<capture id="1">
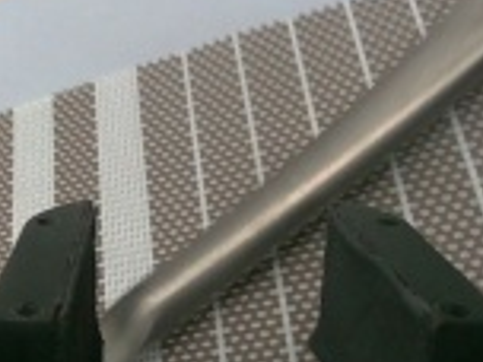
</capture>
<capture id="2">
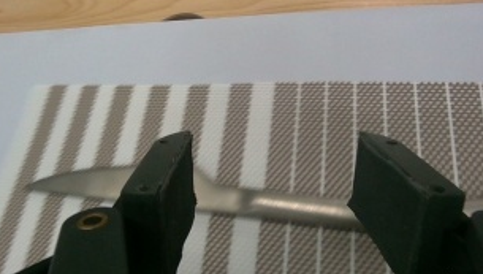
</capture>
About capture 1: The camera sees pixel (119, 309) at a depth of 134 mm.
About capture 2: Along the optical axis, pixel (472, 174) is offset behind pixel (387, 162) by 54 mm.
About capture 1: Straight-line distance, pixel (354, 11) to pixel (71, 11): 77 mm.
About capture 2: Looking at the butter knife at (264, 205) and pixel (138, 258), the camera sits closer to pixel (138, 258).
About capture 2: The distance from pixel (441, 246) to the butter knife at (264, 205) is 85 mm.
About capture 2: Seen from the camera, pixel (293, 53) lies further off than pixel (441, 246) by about 108 mm.
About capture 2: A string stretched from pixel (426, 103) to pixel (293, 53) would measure 68 mm.
